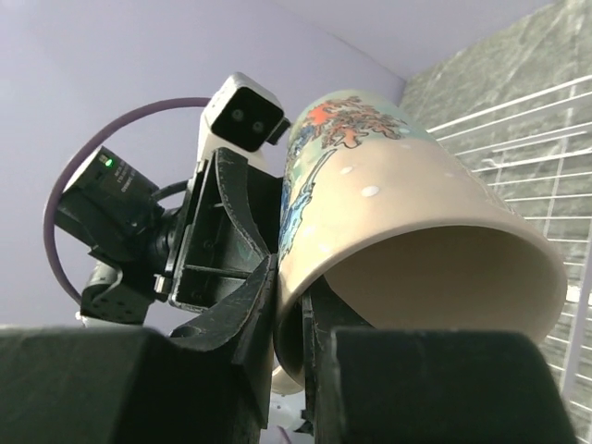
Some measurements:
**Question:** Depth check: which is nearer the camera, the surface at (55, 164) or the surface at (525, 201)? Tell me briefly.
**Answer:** the surface at (525, 201)

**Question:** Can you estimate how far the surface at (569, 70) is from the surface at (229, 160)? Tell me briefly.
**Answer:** Around 544 millimetres, point to point.

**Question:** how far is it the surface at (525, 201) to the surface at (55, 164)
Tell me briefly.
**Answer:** 824 millimetres

